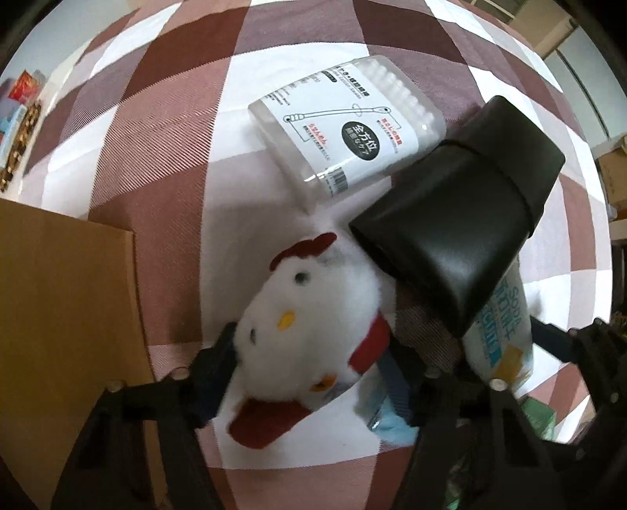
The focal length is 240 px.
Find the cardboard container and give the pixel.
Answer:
[66,297]

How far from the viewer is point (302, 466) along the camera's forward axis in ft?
0.381

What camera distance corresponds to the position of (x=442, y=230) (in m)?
0.081

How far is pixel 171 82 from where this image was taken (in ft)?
0.407

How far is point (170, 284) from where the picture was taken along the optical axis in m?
0.119

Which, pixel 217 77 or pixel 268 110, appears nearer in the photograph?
pixel 268 110

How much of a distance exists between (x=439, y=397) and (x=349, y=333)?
0.126 feet

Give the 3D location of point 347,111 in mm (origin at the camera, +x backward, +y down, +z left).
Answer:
(-90, -66, -17)

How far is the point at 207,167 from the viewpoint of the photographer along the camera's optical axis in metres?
0.121

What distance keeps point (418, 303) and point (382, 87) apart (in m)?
0.111

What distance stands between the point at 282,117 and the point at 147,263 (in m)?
0.109

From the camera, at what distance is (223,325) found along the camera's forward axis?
11.7 cm

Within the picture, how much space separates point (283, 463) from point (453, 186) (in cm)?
18.1

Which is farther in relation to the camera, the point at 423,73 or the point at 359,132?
the point at 423,73

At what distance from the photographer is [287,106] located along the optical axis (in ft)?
0.293

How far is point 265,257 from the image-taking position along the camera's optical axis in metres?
0.117

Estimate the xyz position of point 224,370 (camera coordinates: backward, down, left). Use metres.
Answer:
(-0.086, 0.043, 0.034)

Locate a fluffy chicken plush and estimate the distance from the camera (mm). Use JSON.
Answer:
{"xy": [297, 334], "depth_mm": 80}
